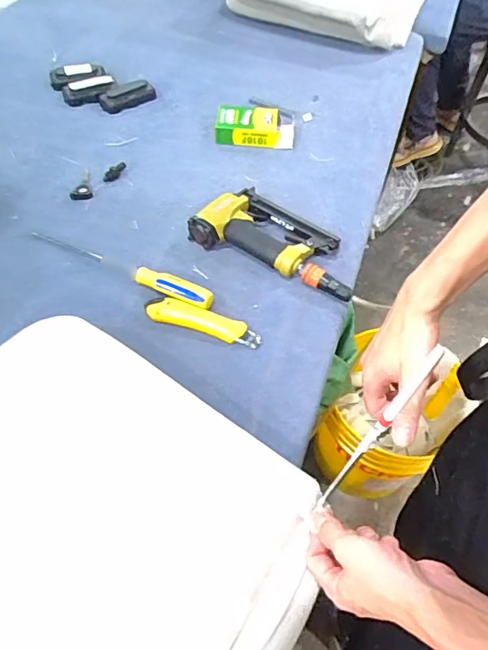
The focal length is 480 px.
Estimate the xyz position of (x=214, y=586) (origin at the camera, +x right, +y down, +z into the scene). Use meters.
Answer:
(-0.027, 0.242, 0.446)

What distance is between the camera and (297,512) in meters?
0.47

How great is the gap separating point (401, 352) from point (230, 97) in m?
0.77

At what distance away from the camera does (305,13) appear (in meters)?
1.20

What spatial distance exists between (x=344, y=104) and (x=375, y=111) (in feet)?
0.22

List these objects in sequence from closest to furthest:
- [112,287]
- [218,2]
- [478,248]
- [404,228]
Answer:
1. [478,248]
2. [112,287]
3. [218,2]
4. [404,228]

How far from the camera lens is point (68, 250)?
2.354ft

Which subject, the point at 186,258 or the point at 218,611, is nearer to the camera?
the point at 218,611

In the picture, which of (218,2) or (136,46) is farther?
(218,2)

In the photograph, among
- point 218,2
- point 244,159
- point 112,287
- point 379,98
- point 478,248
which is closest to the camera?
point 478,248

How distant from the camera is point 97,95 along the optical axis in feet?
3.20

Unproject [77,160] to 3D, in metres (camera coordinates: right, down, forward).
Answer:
(-0.296, -0.292, 0.859)

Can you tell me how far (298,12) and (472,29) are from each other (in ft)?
2.64

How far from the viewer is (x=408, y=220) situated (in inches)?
79.09

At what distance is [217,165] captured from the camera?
2.824 feet

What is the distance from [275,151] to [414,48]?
1.885 feet

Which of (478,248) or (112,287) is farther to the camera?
(112,287)

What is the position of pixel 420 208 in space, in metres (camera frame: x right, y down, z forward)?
(0.740, -0.489, 2.023)

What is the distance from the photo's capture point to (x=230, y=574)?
0.45m

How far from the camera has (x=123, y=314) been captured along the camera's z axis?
65.1 cm

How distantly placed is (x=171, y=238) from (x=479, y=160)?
2.20 meters

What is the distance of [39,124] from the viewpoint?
36.14 inches

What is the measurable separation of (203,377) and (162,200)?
13.63 inches
